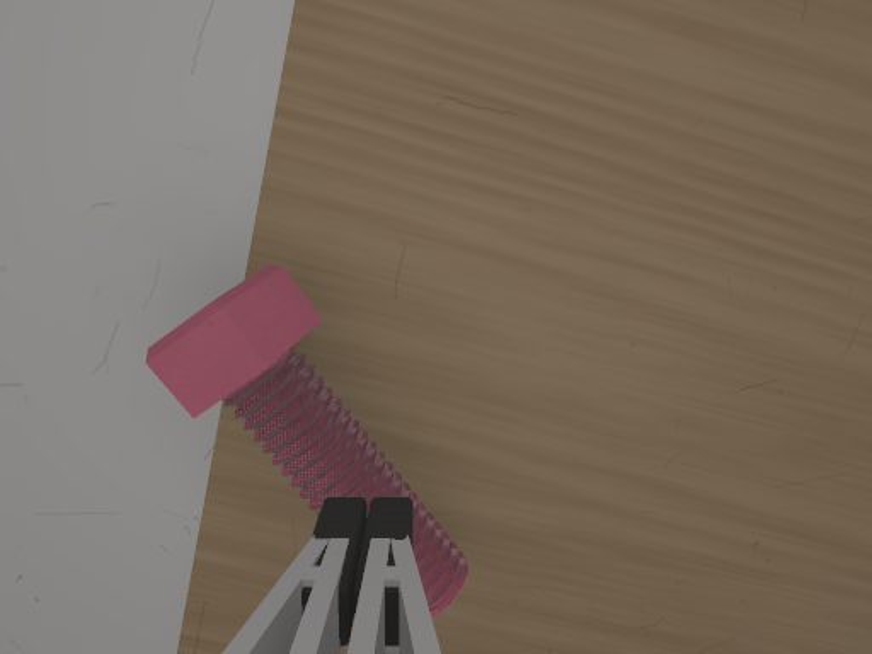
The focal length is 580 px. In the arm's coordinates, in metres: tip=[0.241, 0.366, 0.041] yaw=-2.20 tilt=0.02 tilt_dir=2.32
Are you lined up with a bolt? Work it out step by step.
Bolt: pixel (293, 409)
Spot straight below the gripper: (387, 417)
Offset right in the picture ≈ -0.018 m
Offset up in the picture ≈ 0.011 m
Picture right, in the arm's axes = (cos(yaw), sin(yaw)) = (cos(-2.20), sin(-2.20)) = (-0.589, -0.808)
Picture up, in the arm's axes = (-sin(yaw), cos(yaw)) = (0.808, -0.589)
Move = offset right * picture right + offset up * picture up = -0.018 * (-0.589, -0.808) + 0.011 * (0.808, -0.589) = (0.019, 0.008) m
Goal = tip + move = (0.241, 0.366) + (0.019, 0.008) = (0.260, 0.374) m
Length of the move = sqrt(0.019^2 + 0.008^2) = 0.021 m
Lined up (within 0.02 m)? 0.021 >= 0.02, so no
